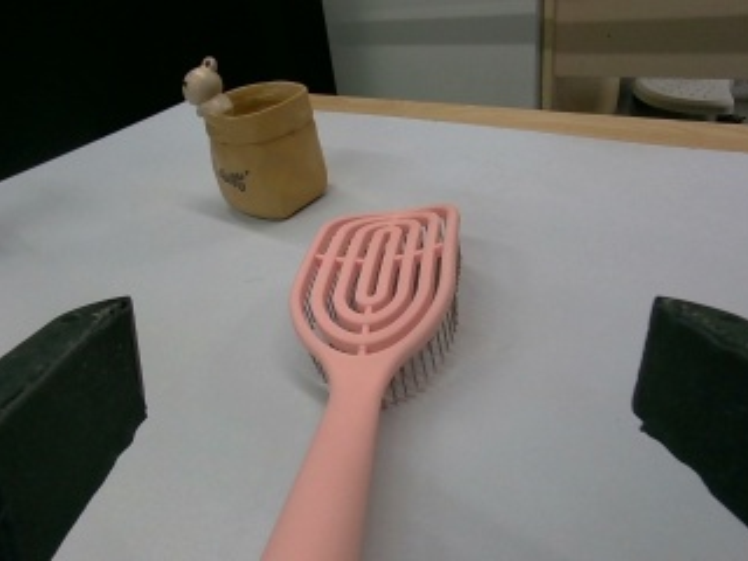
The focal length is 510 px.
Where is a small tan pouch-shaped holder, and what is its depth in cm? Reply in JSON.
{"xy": [267, 157], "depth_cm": 33.3}
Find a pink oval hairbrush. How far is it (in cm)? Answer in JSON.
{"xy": [372, 312], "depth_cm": 21.1}
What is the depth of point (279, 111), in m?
0.321
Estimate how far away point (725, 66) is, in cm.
114.1
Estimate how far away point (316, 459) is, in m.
0.161
